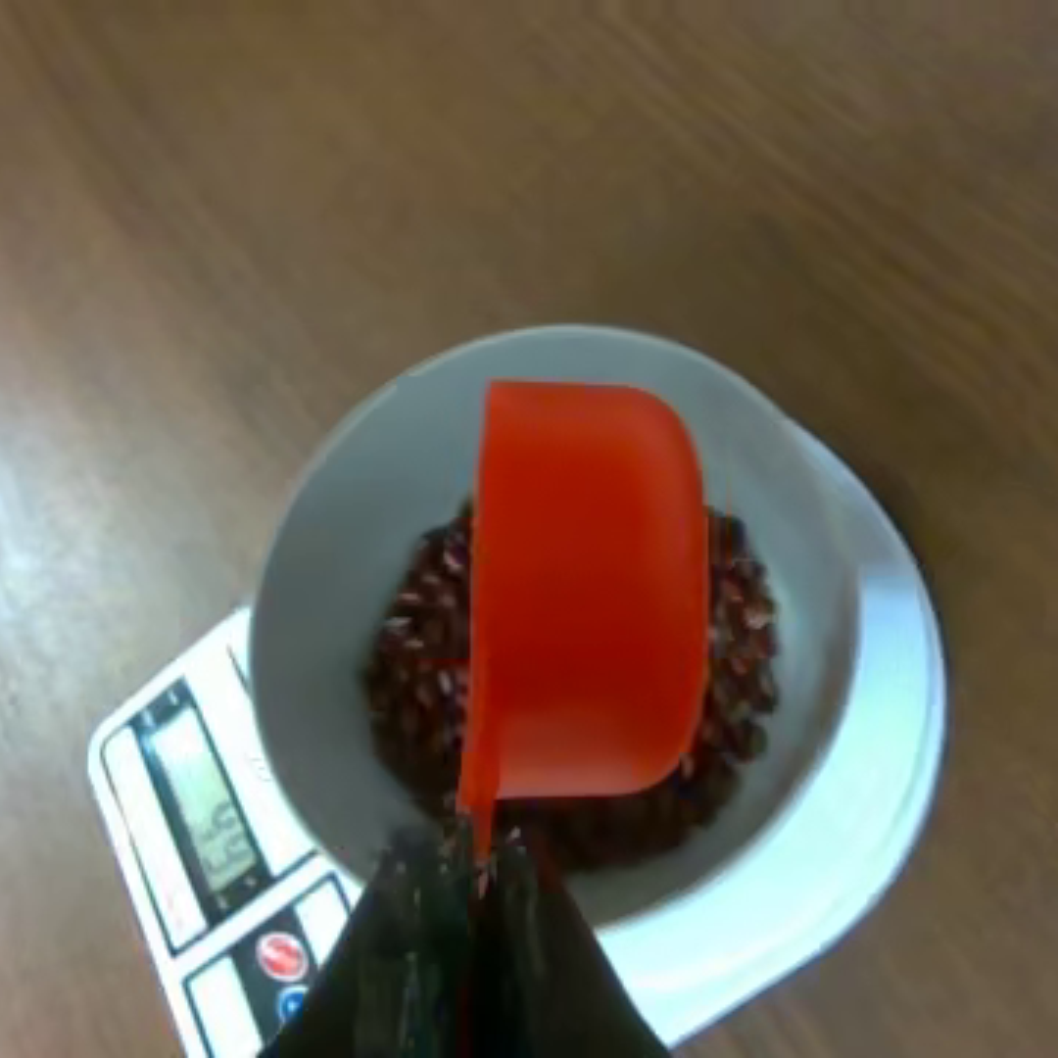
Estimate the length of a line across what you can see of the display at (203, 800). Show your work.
True size ≈ 4.9 cm
Opposite edges: (172, 720), (234, 876)
Size in pixels = √((234 - 172)² + (876 - 720)²) = 168 px
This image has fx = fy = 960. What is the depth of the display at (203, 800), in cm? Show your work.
Distance = focal length · true size / size in pixels = 960 · 4.9 / 168 = 28.0 cm
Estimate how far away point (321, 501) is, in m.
0.21
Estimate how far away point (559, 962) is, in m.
0.07
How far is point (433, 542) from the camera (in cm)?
22.8
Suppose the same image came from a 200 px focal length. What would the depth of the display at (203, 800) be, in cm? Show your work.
Distance = focal length · true size / size in pixels = 200 · 4.9 / 168 = 5.8 cm
